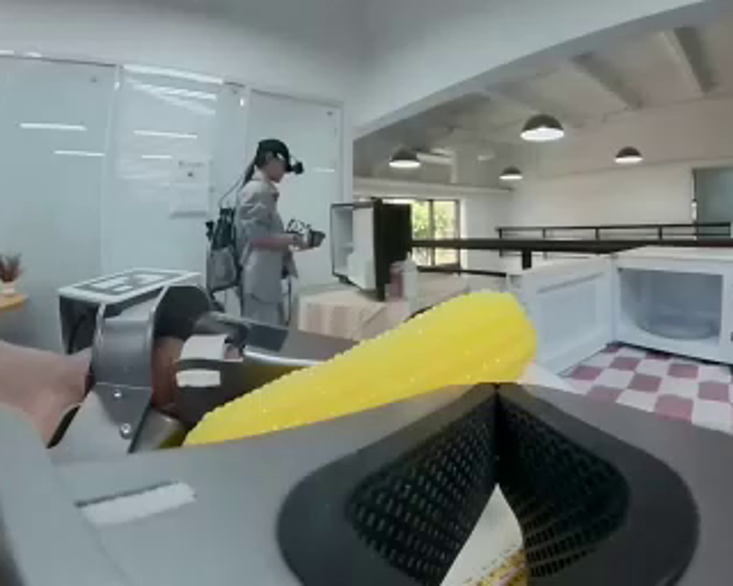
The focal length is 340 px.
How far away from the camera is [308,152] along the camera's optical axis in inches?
128.75

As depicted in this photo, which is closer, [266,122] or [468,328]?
[468,328]

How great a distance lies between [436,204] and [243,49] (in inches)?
149.13

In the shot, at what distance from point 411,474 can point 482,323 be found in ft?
0.293

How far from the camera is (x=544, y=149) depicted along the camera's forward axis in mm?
4975

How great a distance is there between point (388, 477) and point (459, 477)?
2.9cm

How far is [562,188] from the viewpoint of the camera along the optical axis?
16.291 feet

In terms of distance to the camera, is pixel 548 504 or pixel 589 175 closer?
pixel 548 504

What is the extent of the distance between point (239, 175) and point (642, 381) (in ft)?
10.594

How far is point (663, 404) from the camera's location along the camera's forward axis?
19.35 inches

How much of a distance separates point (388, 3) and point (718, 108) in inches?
199.28

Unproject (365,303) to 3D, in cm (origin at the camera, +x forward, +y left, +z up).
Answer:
(167.4, 0.6, -4.8)

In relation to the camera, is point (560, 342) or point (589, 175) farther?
point (589, 175)

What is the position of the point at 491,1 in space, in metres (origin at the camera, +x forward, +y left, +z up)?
(1.743, -0.709, 1.999)

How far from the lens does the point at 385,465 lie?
7.7cm

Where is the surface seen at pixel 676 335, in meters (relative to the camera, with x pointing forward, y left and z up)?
(0.628, -0.721, -0.149)

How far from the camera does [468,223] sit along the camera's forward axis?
564.9cm

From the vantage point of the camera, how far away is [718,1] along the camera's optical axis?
0.623m

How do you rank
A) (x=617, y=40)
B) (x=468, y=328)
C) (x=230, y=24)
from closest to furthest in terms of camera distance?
(x=468, y=328) < (x=617, y=40) < (x=230, y=24)

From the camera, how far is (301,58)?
299.8cm

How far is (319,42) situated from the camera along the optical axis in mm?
3016

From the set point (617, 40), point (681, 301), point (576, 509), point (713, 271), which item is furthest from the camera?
point (617, 40)

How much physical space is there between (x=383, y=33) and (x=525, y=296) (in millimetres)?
3420
